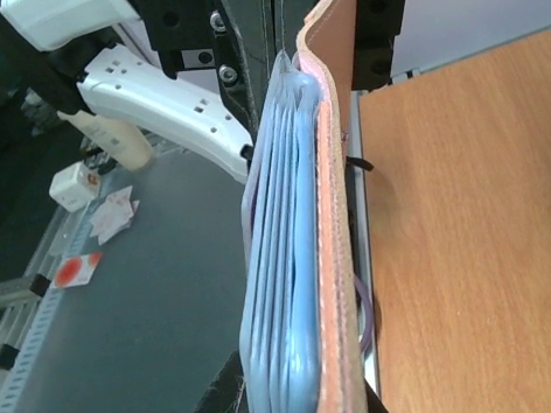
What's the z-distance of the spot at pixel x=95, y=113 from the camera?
20in
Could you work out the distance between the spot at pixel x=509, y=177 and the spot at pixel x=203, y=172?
17in
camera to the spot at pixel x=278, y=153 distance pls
3in
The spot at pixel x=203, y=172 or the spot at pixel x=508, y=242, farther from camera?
the spot at pixel x=203, y=172
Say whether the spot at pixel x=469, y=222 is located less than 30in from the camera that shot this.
yep
